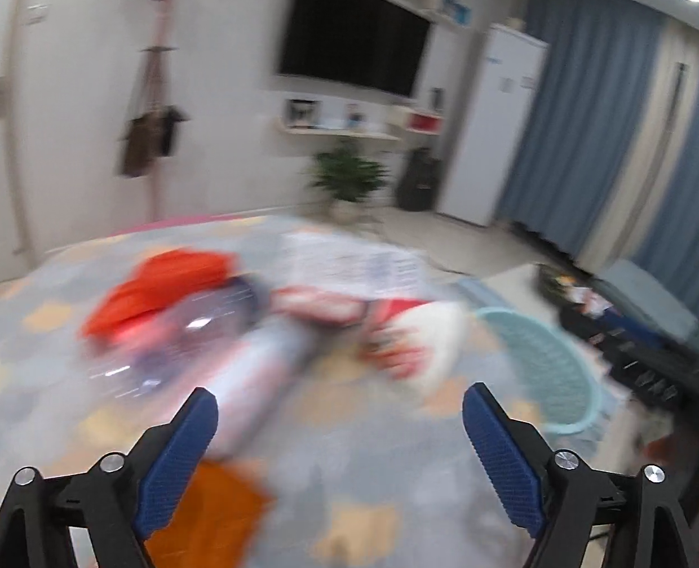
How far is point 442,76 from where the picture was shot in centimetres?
227.3

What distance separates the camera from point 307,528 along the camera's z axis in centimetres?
17.4

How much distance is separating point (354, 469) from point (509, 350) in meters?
0.49

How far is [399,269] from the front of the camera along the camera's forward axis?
32.7 cm

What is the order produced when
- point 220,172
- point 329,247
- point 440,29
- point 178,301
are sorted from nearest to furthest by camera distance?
1. point 178,301
2. point 329,247
3. point 220,172
4. point 440,29

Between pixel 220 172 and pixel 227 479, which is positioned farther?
pixel 220 172

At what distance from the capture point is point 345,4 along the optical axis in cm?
145.8

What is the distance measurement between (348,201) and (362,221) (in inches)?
11.03

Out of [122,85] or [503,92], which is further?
[503,92]

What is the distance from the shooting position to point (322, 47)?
1.57m

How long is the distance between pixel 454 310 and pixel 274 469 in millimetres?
200

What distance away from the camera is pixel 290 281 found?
0.28m

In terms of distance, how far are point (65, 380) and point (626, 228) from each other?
3067 mm

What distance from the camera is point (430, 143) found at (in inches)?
102.38

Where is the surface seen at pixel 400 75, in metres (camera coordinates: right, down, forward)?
(0.342, -1.380, 1.985)

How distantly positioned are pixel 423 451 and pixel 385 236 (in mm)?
2058

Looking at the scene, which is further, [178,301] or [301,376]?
[301,376]

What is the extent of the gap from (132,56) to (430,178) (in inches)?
90.63

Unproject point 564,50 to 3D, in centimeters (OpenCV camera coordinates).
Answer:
(179.1, -195.8, 197.5)

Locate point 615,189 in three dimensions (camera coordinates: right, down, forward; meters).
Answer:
(2.061, -0.755, 2.036)

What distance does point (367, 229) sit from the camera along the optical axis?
7.453 feet

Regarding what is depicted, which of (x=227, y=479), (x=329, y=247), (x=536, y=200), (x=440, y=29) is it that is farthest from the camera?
(x=536, y=200)

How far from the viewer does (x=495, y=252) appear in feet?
8.12
